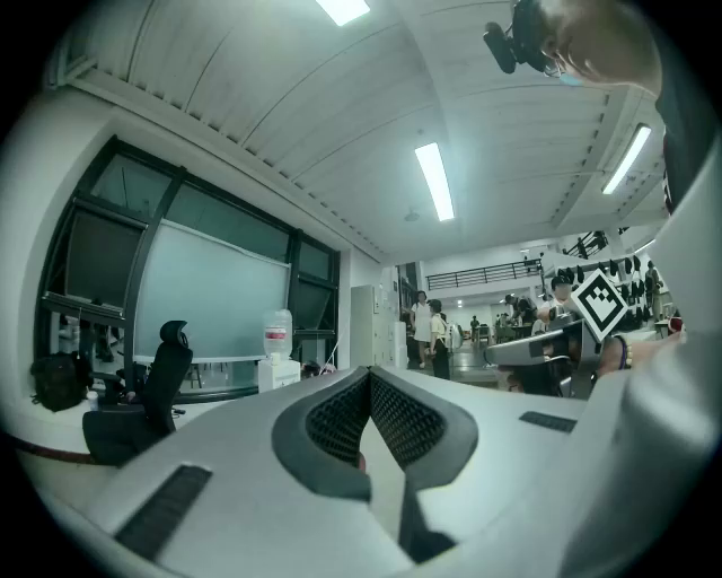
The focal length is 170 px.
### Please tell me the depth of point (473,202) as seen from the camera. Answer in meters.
2.054 meters

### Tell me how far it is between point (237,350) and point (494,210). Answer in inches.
152.5 inches

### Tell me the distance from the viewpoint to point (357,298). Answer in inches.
105.6 inches

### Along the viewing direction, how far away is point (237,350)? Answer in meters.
1.503 meters

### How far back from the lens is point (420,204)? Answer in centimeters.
224.7 centimeters

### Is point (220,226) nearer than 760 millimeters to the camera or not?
nope

